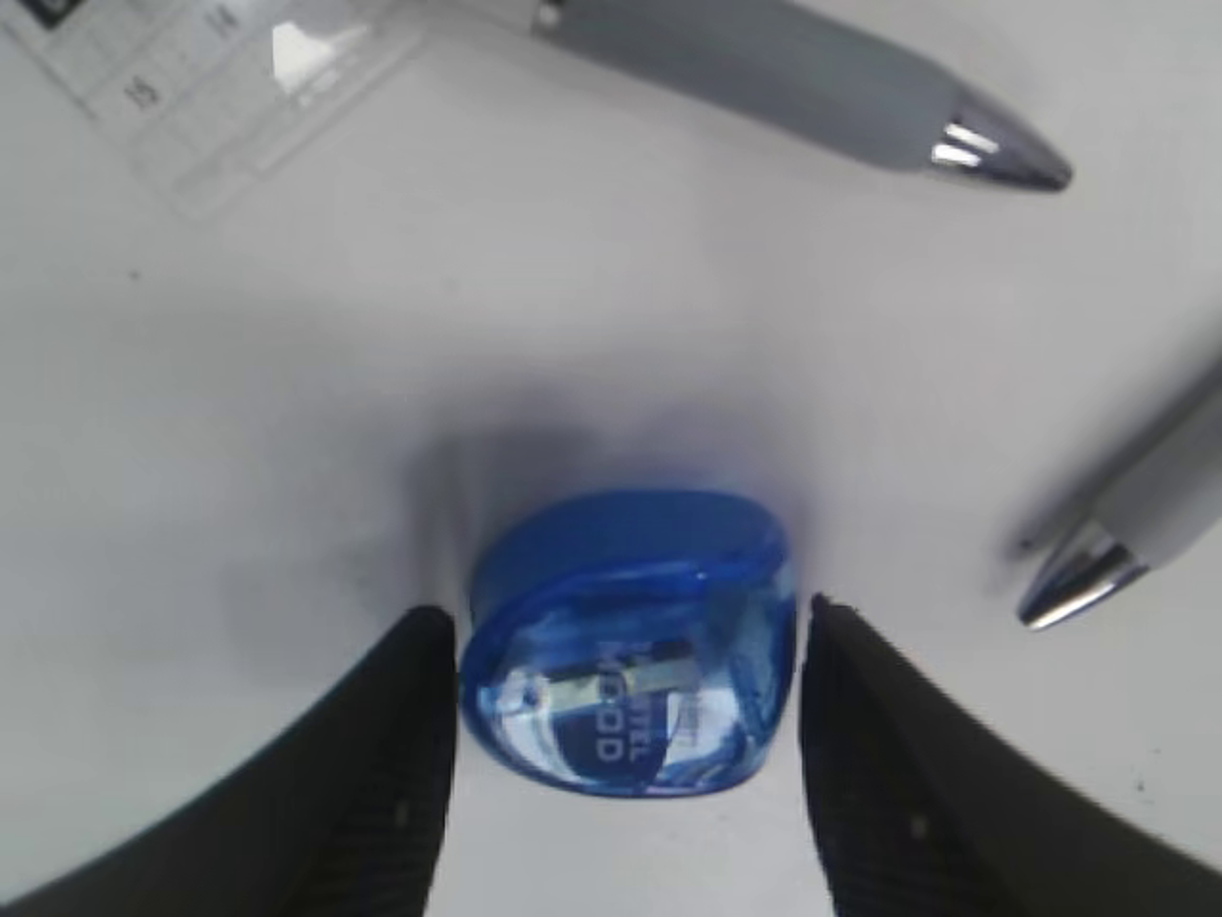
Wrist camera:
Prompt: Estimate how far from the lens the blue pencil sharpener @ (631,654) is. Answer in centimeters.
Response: I'd say 10.5 centimeters.

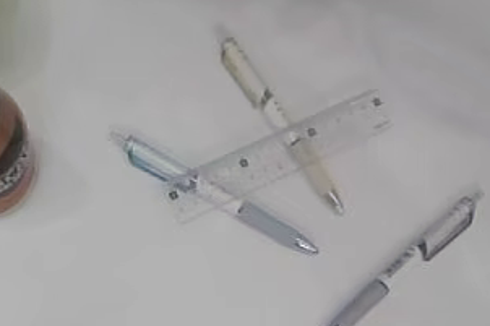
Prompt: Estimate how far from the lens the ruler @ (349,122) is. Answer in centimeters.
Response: I'd say 52.8 centimeters.

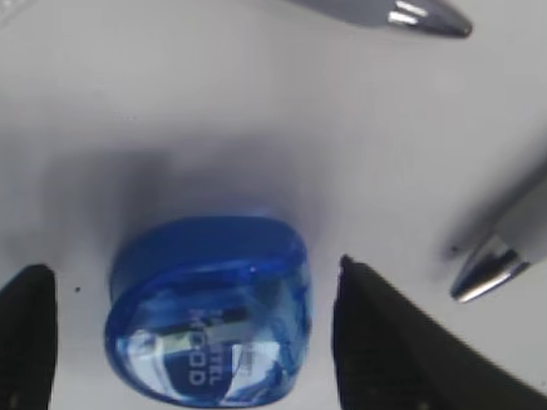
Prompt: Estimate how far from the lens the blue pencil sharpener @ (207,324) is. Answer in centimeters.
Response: I'd say 11.4 centimeters.

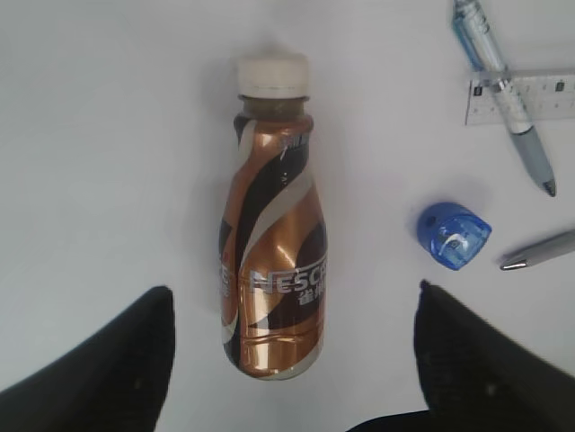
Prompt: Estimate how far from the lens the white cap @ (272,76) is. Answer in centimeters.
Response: I'd say 18.5 centimeters.

